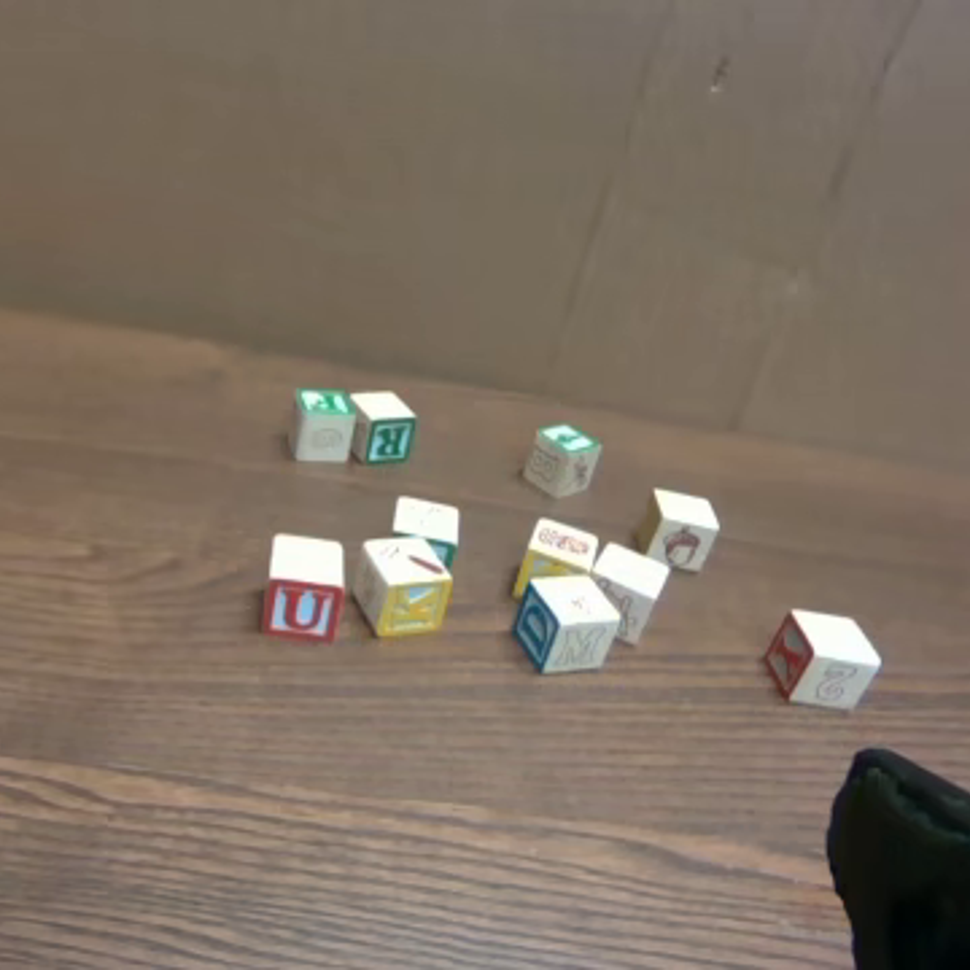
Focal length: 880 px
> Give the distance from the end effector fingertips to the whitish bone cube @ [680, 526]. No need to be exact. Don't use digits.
Three hundred eighty-six millimetres.
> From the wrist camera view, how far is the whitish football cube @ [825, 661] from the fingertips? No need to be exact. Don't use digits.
Three hundred forty millimetres.
